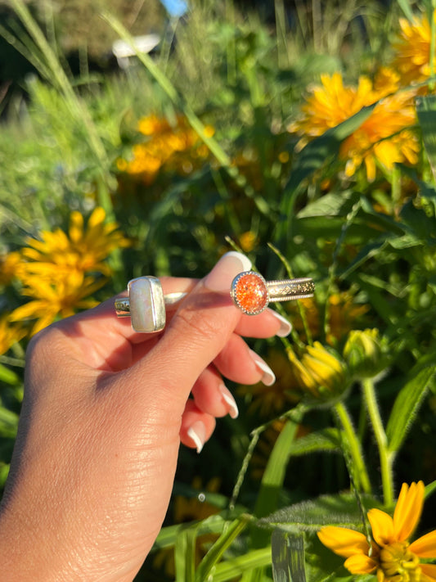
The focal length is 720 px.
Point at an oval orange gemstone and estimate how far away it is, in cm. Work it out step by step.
Position in the image: (250, 292)
Opposite edges: (242, 272), (258, 313)
Span in pixels = √((258 - 242)² + (313 - 272)²) = 44 px
Real span ≈ 1.4 cm
Distance = focal length × real span / span in pixels = 720 × 1.4 / 44 = 22.9 cm
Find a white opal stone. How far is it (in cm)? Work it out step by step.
Position in the image: (146, 304)
Opposite edges: (143, 277), (150, 332)
Span in pixels = √((150 - 143)² + (332 - 277)²) = 55 px
Real span ≈ 1.8 cm
Distance = focal length × real span / span in pixels = 720 × 1.8 / 55 = 23.6 cm
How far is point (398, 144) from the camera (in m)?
0.300
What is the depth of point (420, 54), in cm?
29.9
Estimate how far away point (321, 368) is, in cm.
23.1
